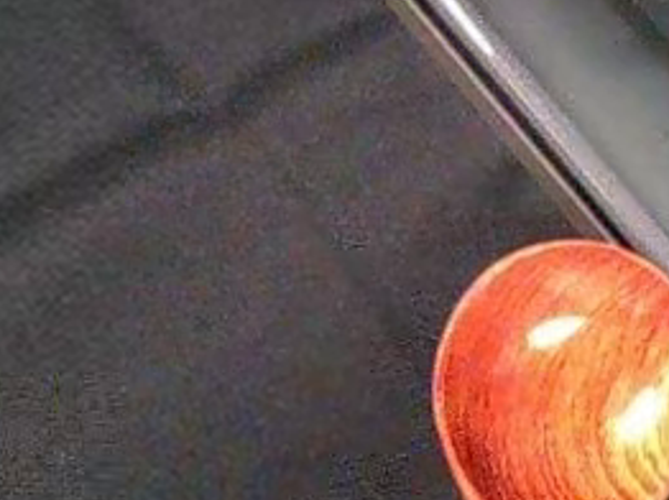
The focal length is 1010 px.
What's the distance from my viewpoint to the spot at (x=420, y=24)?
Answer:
about 10.9 in
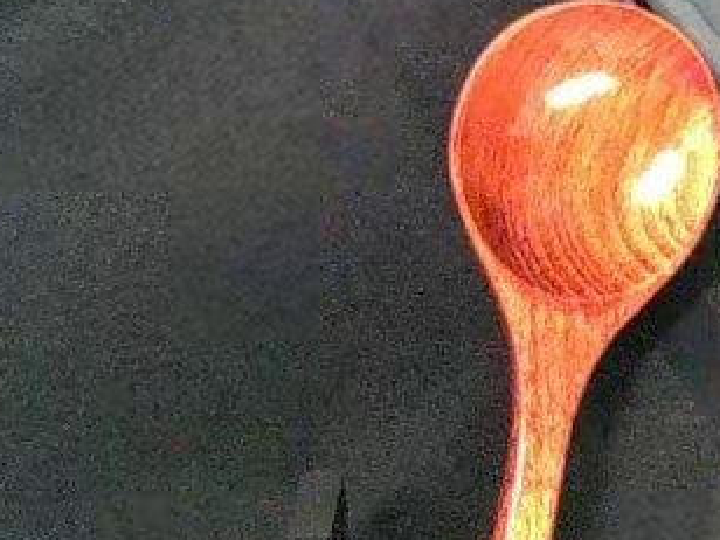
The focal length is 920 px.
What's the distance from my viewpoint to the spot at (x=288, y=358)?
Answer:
about 8.1 in
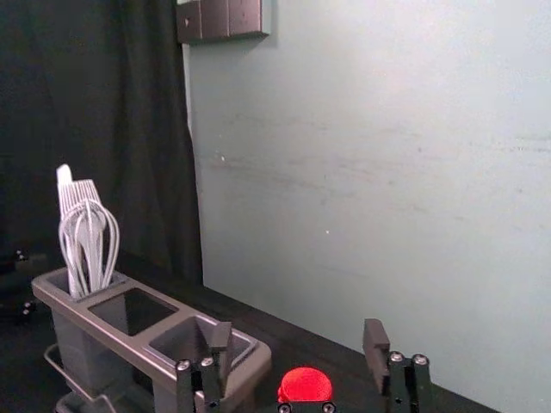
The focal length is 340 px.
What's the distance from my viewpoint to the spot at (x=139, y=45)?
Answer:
about 32.5 in
